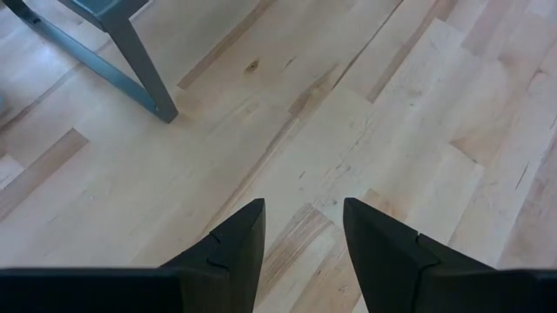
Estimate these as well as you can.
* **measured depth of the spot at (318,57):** 31.2 centimeters
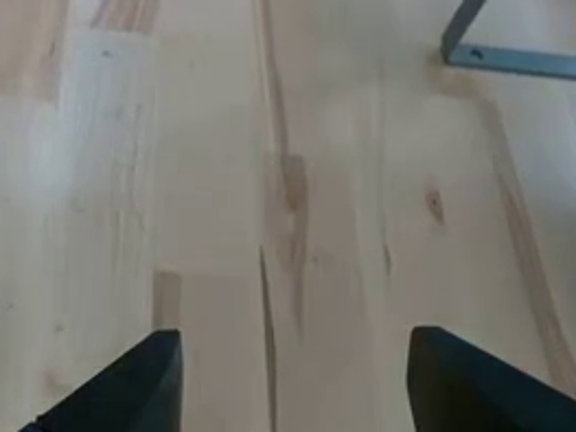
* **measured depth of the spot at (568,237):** 34.2 centimeters
